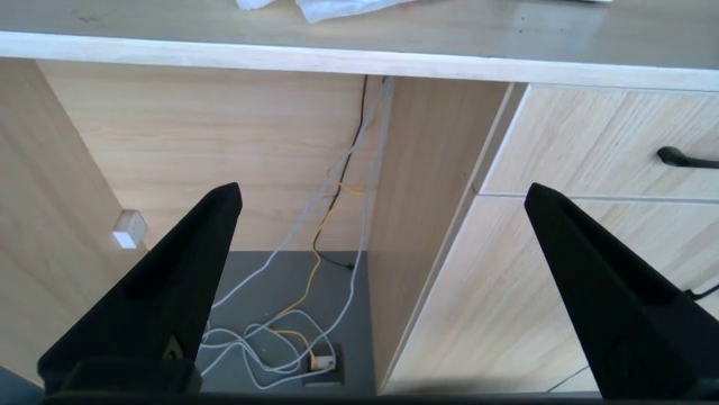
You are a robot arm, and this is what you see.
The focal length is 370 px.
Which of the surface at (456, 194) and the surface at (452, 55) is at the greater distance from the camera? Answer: the surface at (456, 194)
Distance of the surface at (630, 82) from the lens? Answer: 303 mm
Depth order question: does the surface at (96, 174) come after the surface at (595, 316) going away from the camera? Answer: yes
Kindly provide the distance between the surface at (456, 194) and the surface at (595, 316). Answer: 357 mm
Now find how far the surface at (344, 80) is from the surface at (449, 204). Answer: 479 mm
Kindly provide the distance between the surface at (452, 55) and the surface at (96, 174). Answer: 1014 mm
